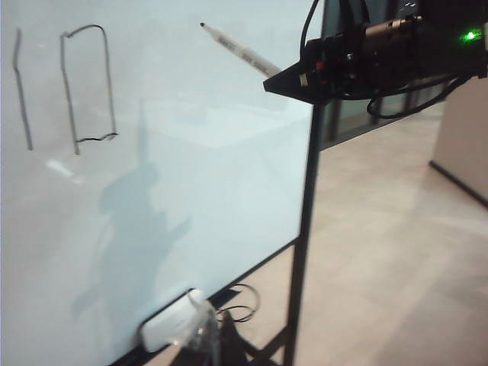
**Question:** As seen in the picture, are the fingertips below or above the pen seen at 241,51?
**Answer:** below

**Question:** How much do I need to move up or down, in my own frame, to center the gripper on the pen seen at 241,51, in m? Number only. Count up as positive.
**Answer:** 0.022

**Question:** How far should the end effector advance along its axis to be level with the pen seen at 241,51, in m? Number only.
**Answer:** 0.342

